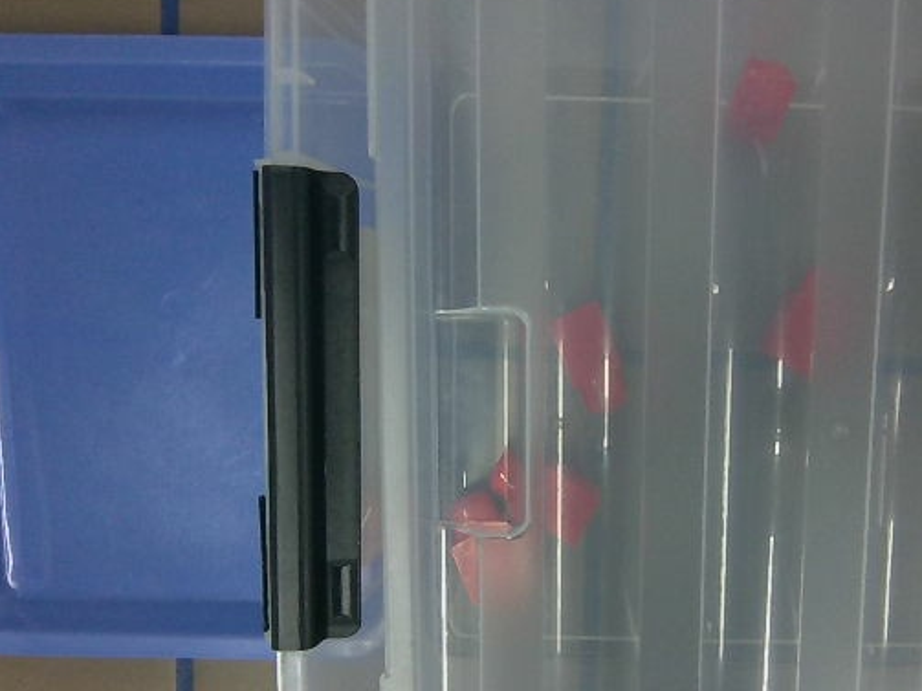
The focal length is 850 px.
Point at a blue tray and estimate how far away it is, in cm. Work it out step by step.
Position in the image: (121, 138)
Edge pixels: (126, 37), (126, 655)
Size in the image = 655 - 37 = 618 px
Actual size ≈ 32.6 cm
Distance from the camera = focal length × actual size / size in the image = 850 × 32.6 / 618 = 44.8 cm
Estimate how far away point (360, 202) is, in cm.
33.5
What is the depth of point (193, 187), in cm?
46.0
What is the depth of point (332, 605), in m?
0.31
